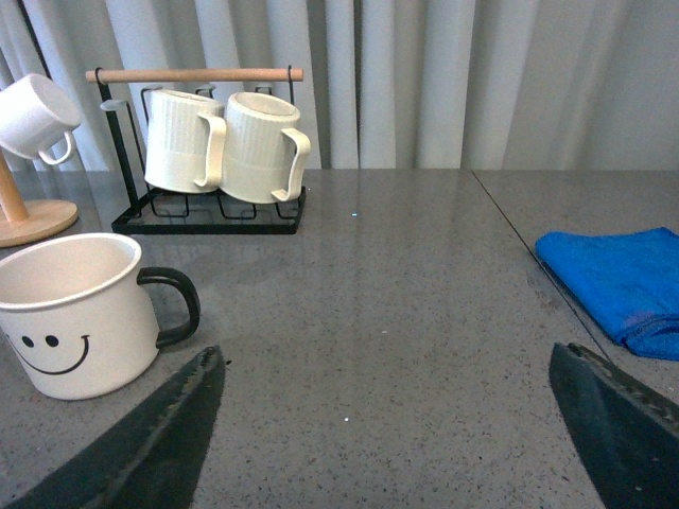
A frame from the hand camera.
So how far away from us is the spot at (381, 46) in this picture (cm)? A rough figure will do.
Estimated at 63 centimeters.
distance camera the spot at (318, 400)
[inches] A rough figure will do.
Its depth is about 11 inches.
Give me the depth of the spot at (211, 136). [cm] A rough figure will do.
Close to 42 centimeters.
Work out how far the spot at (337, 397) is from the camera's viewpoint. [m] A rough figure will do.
It's roughly 0.29 meters from the lens.
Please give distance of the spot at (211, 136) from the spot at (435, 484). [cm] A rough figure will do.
Around 36 centimeters, point to point.
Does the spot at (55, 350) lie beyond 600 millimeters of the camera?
no
